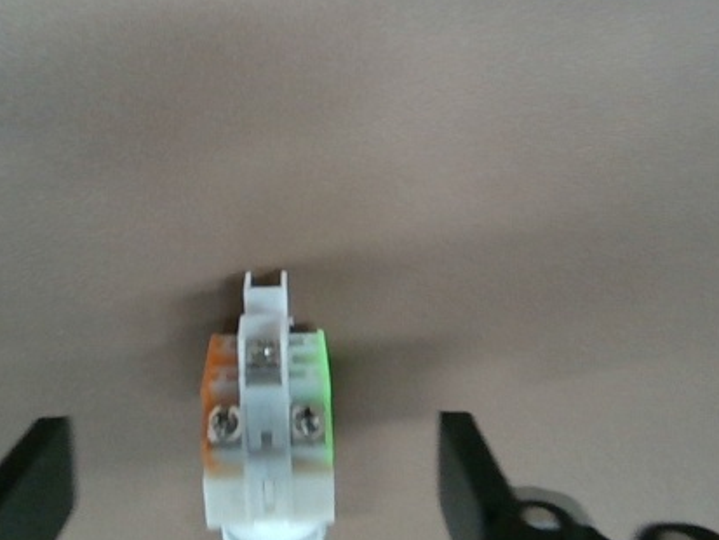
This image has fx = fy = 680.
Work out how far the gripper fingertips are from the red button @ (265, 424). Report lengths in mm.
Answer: approx. 18 millimeters
